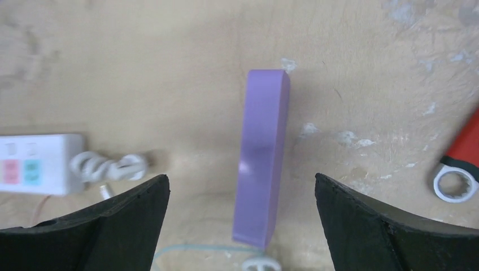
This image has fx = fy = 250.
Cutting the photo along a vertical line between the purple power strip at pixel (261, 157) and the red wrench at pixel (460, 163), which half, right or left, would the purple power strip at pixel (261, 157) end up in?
Left.
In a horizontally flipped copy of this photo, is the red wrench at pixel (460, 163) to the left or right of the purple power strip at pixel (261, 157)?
Left.
